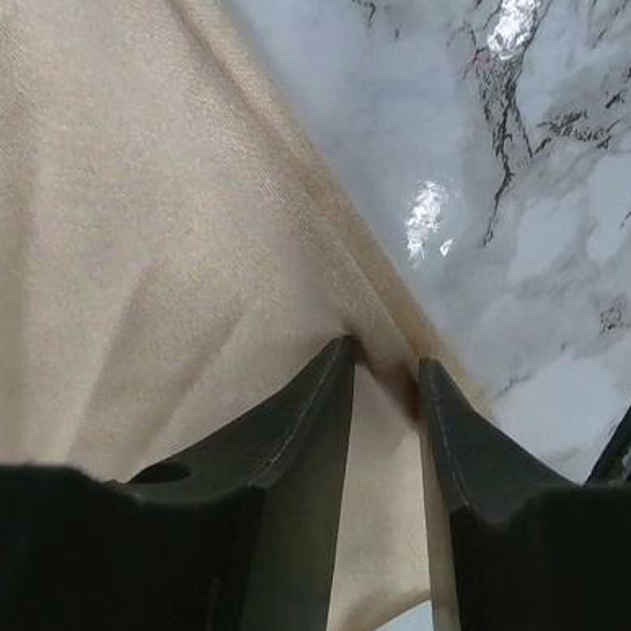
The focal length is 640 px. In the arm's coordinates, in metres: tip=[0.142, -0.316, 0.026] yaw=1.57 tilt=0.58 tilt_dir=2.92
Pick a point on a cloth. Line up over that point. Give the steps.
Cloth: at (121, 248)
Where the gripper would land: (375, 357)
Offset right in the picture: about -0.056 m
Offset up in the picture: about 0.030 m
Picture right, in the arm's axes = (cos(yaw), sin(yaw)) = (cos(1.57), sin(1.57)) = (0.001, 1.000)
Picture up, in the arm's axes = (-sin(yaw), cos(yaw)) = (-1.000, 0.001)
Move = offset right * picture right + offset up * picture up = -0.056 * (0.001, 1.000) + 0.030 * (-1.000, 0.001) = (-0.030, -0.056) m
Goal = tip + move = (0.142, -0.316) + (-0.030, -0.056) = (0.112, -0.372) m
Distance to move = sqrt((-0.030)^2 + (-0.056)^2) = 0.064 m
Lined up before moving (within 0.02 m)? 0.064 >= 0.02, so no
